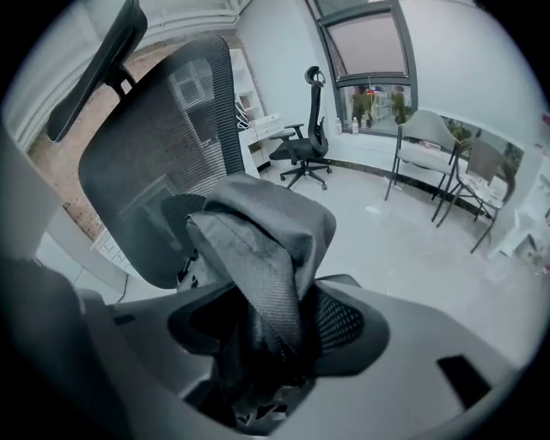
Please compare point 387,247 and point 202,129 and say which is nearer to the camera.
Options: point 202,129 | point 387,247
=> point 202,129
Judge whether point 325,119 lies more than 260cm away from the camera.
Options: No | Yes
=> No
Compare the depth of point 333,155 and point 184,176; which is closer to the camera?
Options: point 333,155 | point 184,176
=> point 184,176
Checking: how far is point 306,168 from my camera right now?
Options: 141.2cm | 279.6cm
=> 141.2cm
